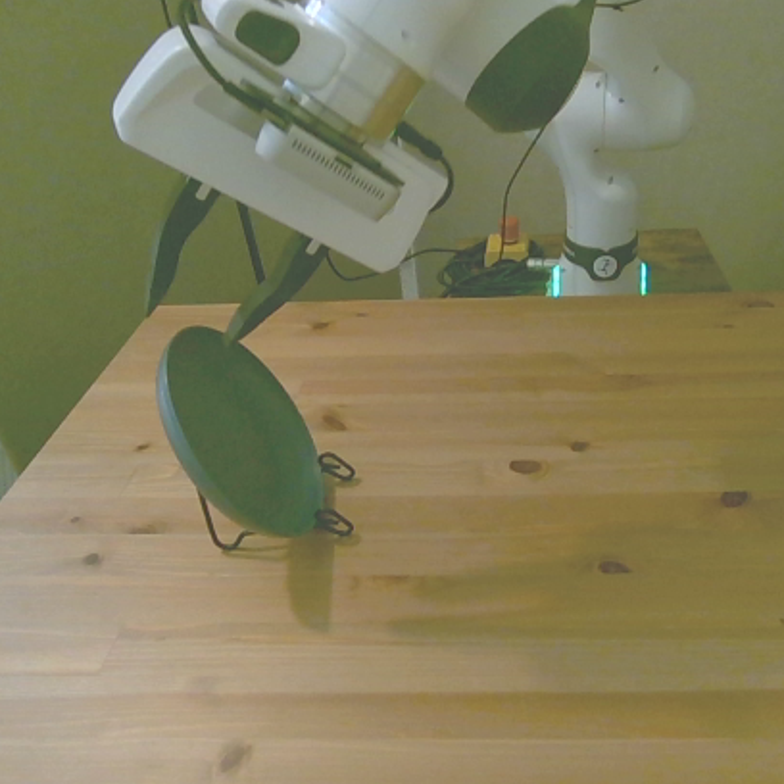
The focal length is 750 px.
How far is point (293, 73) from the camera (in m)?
0.415
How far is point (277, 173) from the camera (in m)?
0.457
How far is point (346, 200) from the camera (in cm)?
48.4
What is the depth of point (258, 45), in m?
0.403
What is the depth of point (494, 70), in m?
0.500
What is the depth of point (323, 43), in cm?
41.1
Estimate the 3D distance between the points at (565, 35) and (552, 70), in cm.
2.4
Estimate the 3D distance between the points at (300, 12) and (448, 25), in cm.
8.4
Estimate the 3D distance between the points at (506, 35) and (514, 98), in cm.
4.0
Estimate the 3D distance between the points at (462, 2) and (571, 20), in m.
0.102
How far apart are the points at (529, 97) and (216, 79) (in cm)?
19.9
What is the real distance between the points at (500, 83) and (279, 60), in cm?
15.6
